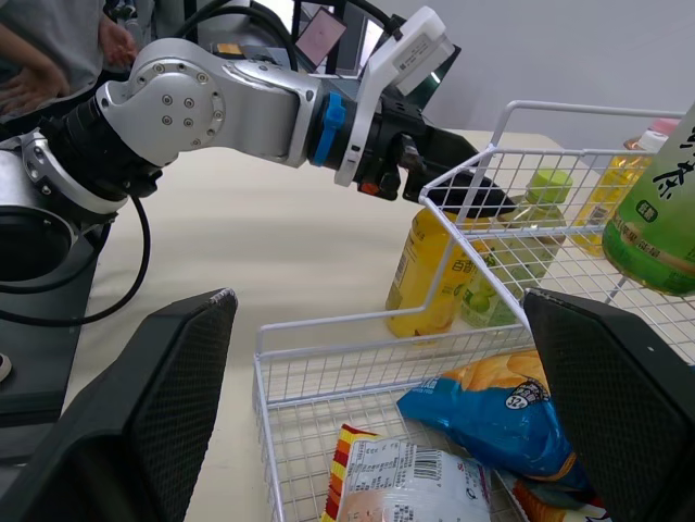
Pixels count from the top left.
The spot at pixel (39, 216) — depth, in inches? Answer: 10.3
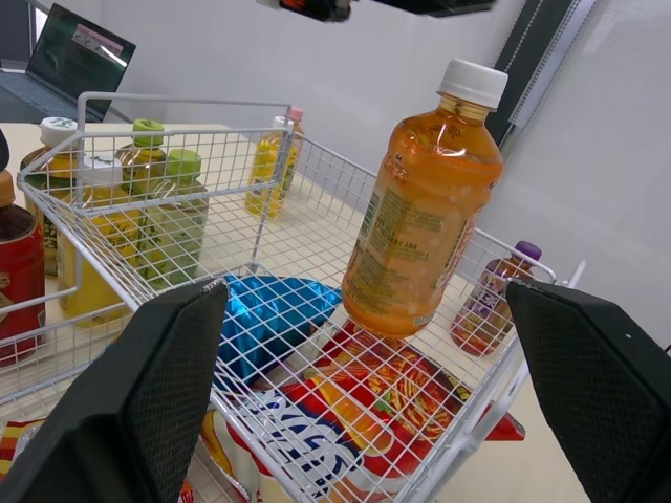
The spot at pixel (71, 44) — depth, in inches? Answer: 43.6
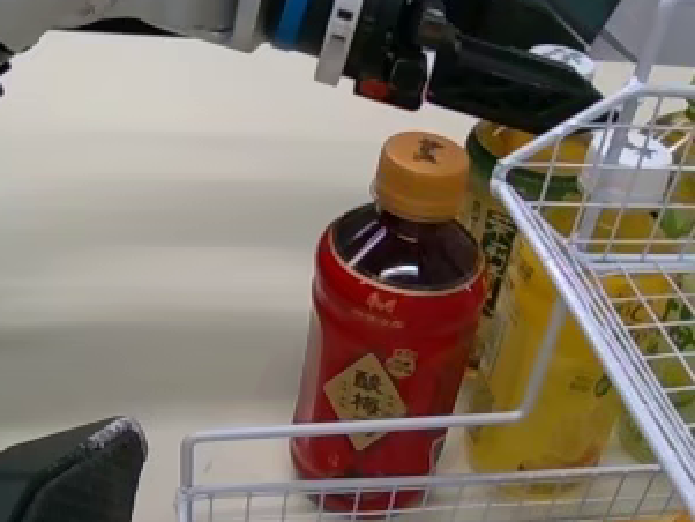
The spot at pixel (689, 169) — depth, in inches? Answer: 12.3
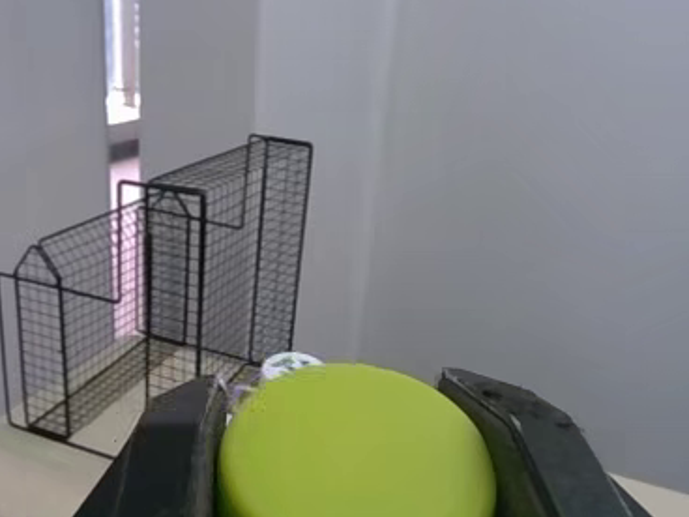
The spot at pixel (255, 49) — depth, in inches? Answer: 37.8
